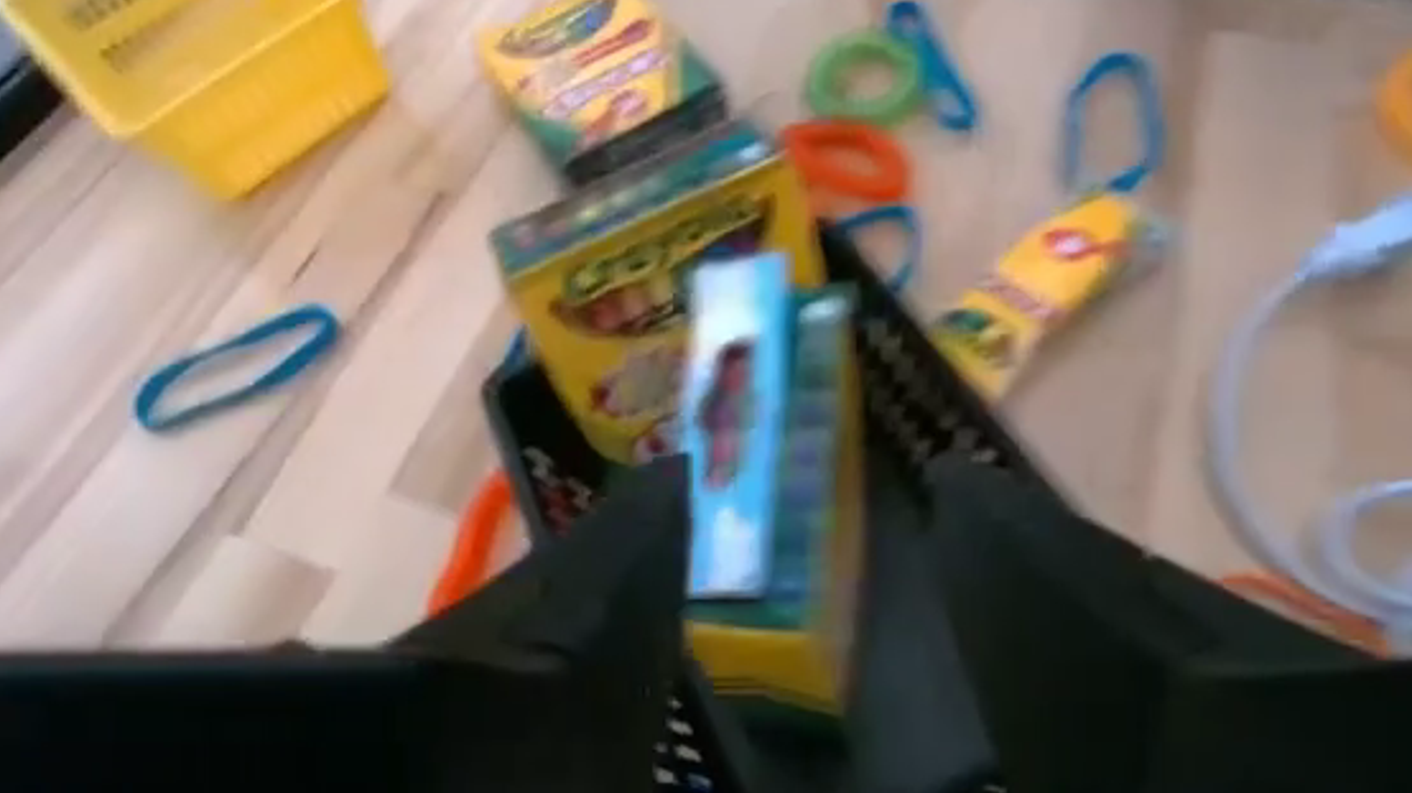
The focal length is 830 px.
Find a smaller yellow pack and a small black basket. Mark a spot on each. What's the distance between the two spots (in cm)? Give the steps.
Smaller yellow pack: pixel (612, 90), depth ~ 32.4 cm
Small black basket: pixel (918, 743), depth ~ 21.2 cm
Difference across the image ~ 22.6 cm
Depth difference = 32.4 - 21.2 = 11.2 cm
Distance = sqrt(difference across the image**2 + depth difference**2) = sqrt(22.6**2 + 11.2**2) = 25.2 cm
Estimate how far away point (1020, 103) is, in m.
0.33
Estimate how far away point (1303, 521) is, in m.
0.23
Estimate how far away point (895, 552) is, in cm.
23.9
